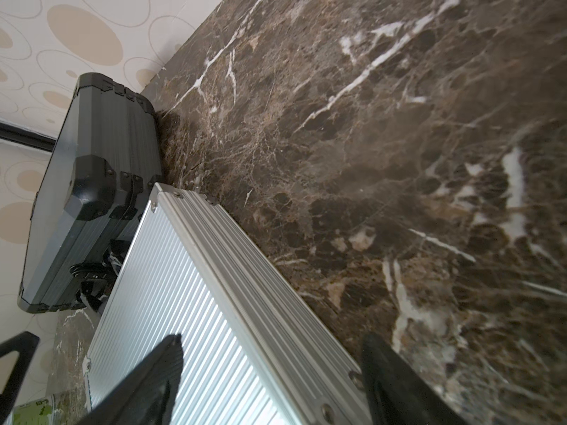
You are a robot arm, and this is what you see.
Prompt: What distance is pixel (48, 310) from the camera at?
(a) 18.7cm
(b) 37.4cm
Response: (b)

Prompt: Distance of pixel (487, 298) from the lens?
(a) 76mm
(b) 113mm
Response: (b)

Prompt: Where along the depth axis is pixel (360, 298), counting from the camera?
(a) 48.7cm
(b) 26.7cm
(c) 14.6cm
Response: (c)

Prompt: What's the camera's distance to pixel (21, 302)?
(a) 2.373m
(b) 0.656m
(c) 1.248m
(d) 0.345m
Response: (d)

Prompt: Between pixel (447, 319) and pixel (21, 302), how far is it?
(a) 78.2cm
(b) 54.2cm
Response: (b)

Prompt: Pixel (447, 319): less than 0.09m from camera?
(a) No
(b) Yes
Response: (a)

